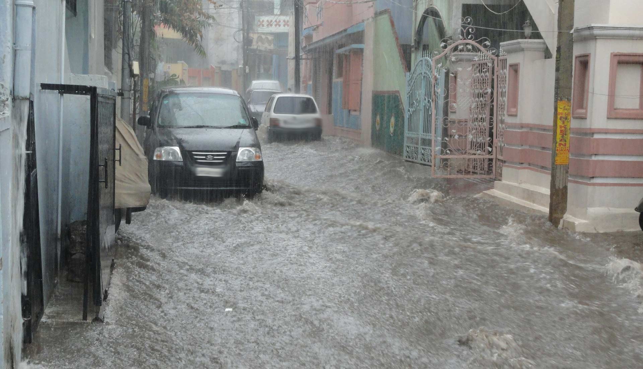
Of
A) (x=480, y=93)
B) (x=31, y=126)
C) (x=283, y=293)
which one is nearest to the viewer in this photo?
(x=31, y=126)

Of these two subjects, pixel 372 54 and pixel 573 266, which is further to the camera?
pixel 372 54

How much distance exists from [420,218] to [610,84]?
3020mm

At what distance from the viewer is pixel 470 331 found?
4.89 metres

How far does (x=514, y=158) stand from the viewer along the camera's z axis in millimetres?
10672

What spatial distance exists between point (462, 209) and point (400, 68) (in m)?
7.52

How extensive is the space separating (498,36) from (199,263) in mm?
10081

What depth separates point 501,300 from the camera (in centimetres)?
596

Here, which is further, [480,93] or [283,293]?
[480,93]

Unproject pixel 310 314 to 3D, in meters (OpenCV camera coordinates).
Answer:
(-0.08, 1.01, 5.45)

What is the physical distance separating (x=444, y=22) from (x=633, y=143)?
21.9 ft

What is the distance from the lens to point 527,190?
10070mm

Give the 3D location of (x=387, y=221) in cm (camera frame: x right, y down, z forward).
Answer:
(91, 50, 960)

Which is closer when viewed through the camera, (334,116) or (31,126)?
(31,126)

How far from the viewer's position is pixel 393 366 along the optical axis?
4438 mm

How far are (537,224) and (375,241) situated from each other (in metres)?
2.30

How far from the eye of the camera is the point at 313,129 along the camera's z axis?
71.1ft

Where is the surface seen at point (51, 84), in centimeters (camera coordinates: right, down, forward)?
(-170, -63, 439)

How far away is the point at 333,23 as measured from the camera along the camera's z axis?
27375 mm

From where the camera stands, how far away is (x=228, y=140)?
33.3 feet

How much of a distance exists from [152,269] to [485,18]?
1064cm

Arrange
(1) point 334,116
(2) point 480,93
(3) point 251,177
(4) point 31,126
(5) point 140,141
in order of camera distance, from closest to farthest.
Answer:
(4) point 31,126, (3) point 251,177, (2) point 480,93, (5) point 140,141, (1) point 334,116

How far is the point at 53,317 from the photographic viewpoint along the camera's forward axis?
4.71m
